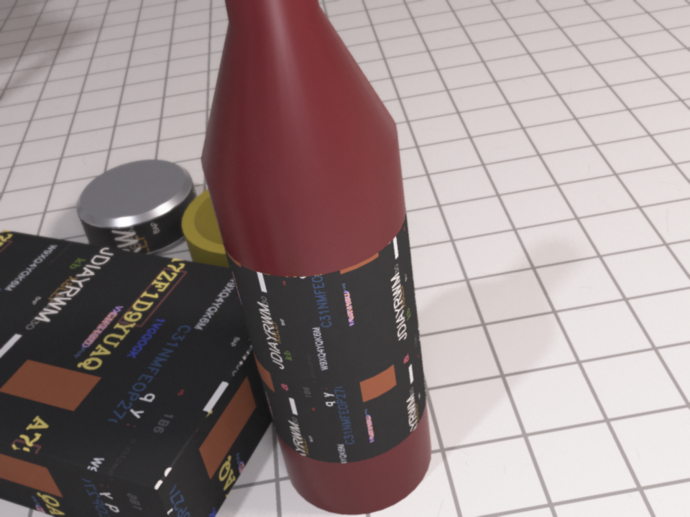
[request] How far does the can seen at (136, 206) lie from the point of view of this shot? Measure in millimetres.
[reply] 585 millimeters.
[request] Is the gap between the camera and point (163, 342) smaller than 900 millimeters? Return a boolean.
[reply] True
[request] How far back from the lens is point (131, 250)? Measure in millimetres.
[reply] 588 millimeters.
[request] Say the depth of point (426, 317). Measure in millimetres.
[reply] 507 millimeters.
